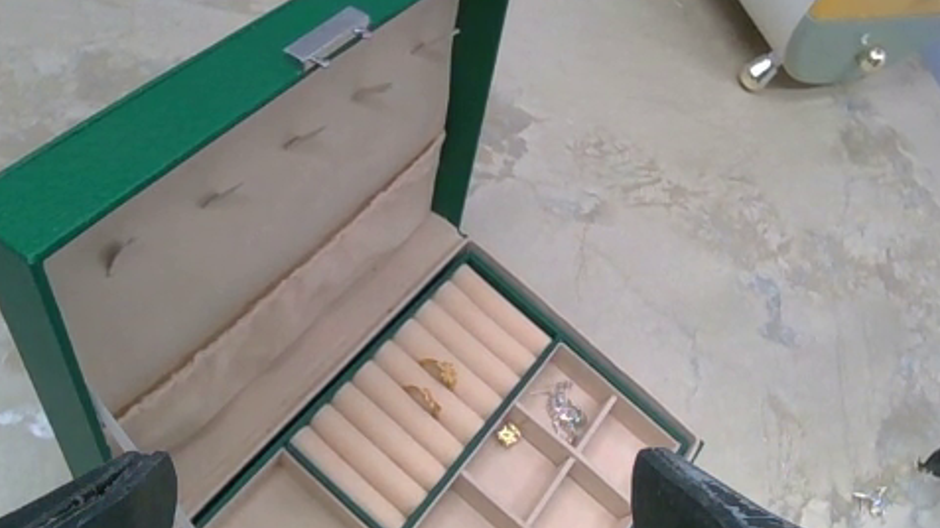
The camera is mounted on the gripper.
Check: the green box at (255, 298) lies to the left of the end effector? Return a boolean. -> True
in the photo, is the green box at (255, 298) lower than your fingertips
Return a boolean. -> False
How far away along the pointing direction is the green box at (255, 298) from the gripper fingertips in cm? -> 15.5 centimetres
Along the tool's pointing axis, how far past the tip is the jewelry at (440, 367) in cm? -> 18.1 centimetres
